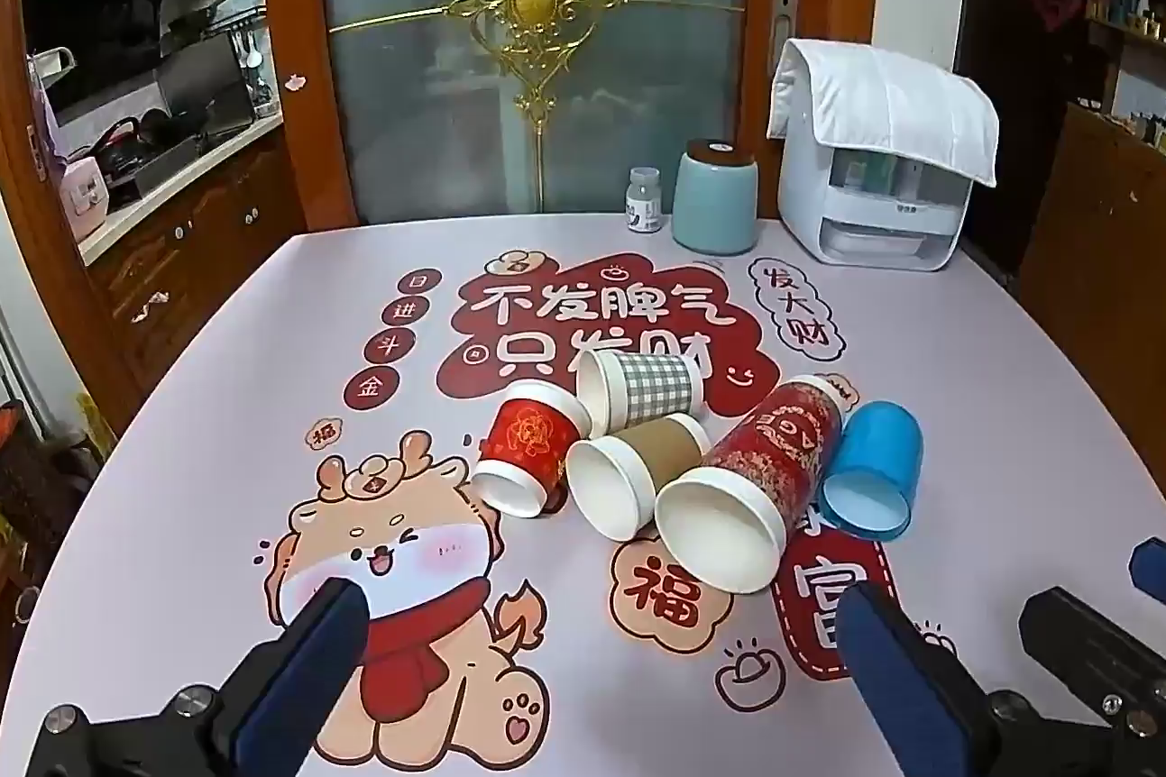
Q1. Sorting objects by depth in ascending order, with depth measured from the camera, which comes last, the small white bottle at (x=641, y=200) or the tall red patterned cup at (x=726, y=517)?
A1. The small white bottle

Q2. Does the small white bottle at (x=641, y=200) miss out on being the more distant of it and the tall red patterned cup at (x=726, y=517) from the lens?
A2. No

Q3. Turn the image a quarter turn anticlockwise: which of the small white bottle at (x=641, y=200) or the tall red patterned cup at (x=726, y=517) is then nearer the right-hand edge?
A3. The tall red patterned cup

Q4. If a robot told to pick up whichever of the small red cup at (x=541, y=420) or the tall red patterned cup at (x=726, y=517) is on the right grabbed the wrong one, which did it grab?
A4. The small red cup

Q5. Does moving the tall red patterned cup at (x=726, y=517) leftward, as the camera sees it, eat into the gap between it and the small red cup at (x=541, y=420)?
A5. Yes

Q6. Treated as a south-up map, would the small red cup at (x=541, y=420) lie to the north of the small white bottle at (x=641, y=200)?
A6. Yes

